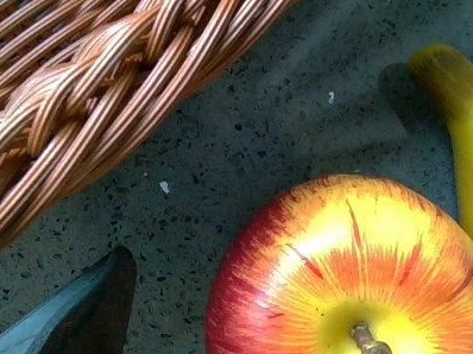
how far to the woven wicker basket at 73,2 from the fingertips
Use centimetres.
10.1 centimetres
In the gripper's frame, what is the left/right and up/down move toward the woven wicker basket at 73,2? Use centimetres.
left by 6.8 centimetres / up by 4.2 centimetres
